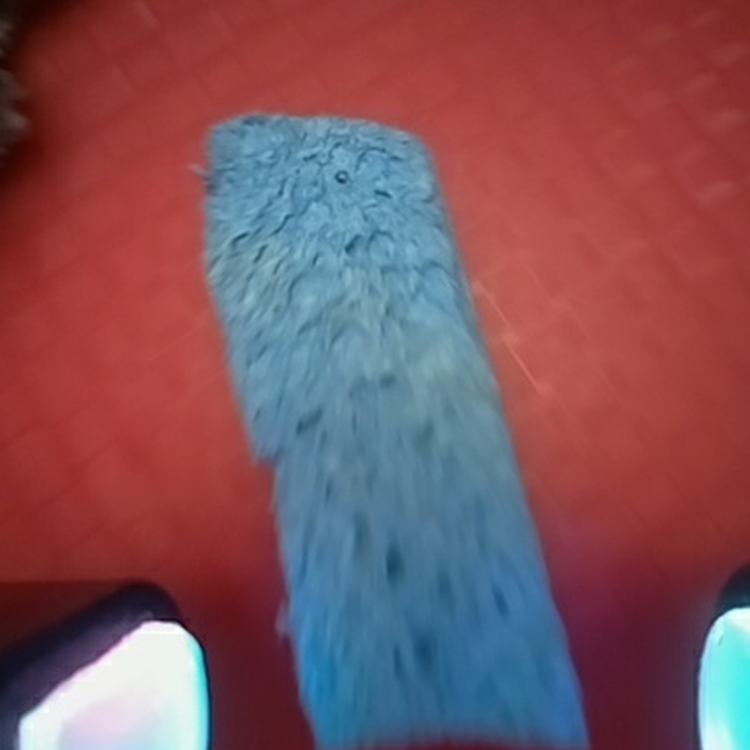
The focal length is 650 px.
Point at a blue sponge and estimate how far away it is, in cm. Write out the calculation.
Location: (383, 540)
Edges: (313, 118), (451, 739)
Size in the image = √((451 − 313)² + (739 − 118)²) = 636 px
Physical size ≈ 6.7 cm
Depth = focal length × physical size / size in the image = 650 × 6.7 / 636 = 6.8 cm
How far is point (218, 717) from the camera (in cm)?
8.1
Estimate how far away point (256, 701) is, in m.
0.081
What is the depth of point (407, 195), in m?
0.069
